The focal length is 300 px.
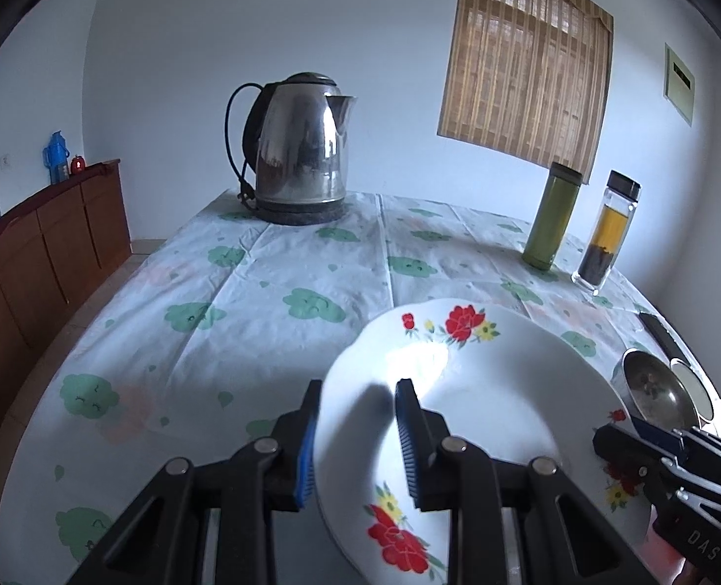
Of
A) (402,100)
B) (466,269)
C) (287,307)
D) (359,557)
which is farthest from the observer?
(402,100)

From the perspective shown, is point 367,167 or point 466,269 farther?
point 367,167

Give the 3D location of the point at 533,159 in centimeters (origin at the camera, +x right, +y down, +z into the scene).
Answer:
(111.4, -88.8, 158.3)

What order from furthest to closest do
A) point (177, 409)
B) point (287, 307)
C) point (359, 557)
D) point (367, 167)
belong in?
point (367, 167) → point (287, 307) → point (177, 409) → point (359, 557)

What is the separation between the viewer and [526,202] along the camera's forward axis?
173.7 cm

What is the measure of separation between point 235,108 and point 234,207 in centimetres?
138.8

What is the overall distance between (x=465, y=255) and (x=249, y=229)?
0.335 m

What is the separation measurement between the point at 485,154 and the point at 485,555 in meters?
1.948

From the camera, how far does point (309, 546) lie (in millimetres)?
116

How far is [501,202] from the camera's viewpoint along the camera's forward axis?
5.753 ft

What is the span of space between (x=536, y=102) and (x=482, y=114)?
406 mm

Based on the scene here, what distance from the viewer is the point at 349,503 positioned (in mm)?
78

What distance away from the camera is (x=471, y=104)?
4.737 feet

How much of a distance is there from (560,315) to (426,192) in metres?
1.551

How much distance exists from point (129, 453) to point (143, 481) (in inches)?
0.97

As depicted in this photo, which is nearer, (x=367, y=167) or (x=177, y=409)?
(x=177, y=409)

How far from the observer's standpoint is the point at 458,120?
1.512 m

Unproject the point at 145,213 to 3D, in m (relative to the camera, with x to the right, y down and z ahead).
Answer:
(-1.589, -0.617, 1.754)

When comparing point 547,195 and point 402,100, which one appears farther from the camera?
point 402,100

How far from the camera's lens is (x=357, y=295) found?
31.8cm

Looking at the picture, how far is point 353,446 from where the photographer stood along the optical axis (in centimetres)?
9.7

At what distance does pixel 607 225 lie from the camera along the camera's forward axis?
1.211ft

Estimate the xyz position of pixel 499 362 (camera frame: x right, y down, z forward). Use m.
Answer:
(0.082, 0.040, 0.161)
